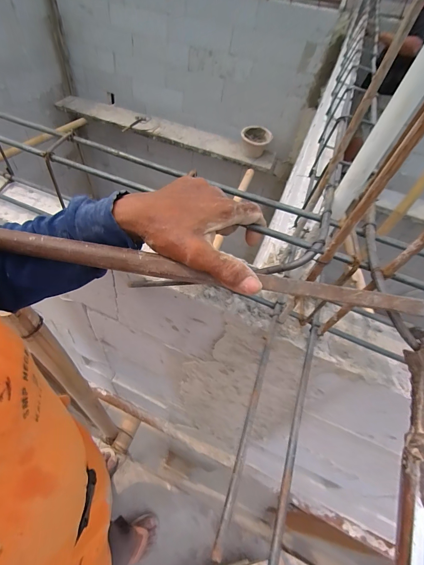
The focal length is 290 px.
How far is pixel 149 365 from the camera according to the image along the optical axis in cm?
73.3

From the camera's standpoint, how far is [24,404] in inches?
8.73

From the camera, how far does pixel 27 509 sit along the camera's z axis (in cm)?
24.1

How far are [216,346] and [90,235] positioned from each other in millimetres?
307

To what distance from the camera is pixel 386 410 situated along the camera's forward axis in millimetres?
467

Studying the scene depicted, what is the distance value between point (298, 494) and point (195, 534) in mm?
459

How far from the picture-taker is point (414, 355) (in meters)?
0.286

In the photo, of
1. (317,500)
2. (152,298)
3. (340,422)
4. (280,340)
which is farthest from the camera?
(317,500)

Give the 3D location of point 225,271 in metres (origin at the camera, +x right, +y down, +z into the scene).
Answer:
(0.009, -0.010, 0.235)

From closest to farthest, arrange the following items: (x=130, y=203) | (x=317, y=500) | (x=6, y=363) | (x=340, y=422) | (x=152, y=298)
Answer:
1. (x=6, y=363)
2. (x=130, y=203)
3. (x=152, y=298)
4. (x=340, y=422)
5. (x=317, y=500)

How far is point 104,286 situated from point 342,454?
62.9 centimetres

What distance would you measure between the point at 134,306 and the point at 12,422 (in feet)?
0.997

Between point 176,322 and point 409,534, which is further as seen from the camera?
point 176,322

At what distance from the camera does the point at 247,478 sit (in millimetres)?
1179

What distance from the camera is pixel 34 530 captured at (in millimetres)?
247

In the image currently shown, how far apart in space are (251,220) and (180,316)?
228 millimetres

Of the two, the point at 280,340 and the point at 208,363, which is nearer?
the point at 280,340

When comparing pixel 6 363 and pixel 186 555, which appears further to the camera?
pixel 186 555

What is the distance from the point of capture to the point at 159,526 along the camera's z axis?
3.865 ft

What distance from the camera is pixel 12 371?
0.688ft

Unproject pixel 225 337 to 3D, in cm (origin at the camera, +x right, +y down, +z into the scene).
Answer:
(1.7, 8.1, 45.6)

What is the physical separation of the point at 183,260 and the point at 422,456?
25.1 cm

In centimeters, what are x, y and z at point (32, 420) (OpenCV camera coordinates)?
(-15.3, 11.5, 24.1)
